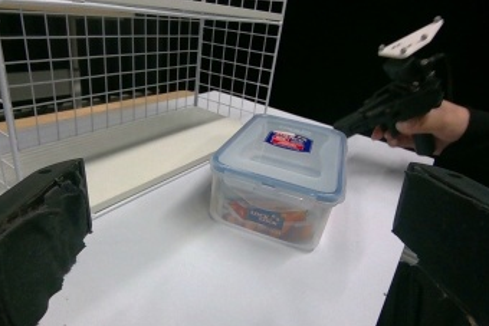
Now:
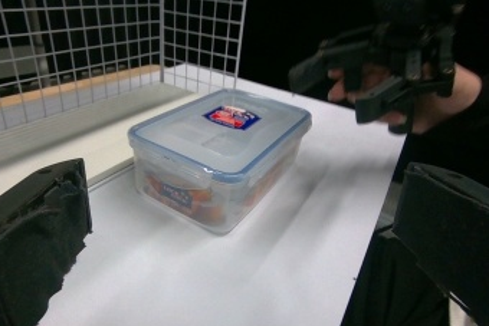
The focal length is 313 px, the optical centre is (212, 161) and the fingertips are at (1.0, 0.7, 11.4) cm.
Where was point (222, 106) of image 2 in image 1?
[273, 131]
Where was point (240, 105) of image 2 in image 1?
[286, 129]
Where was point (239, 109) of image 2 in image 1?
[289, 133]
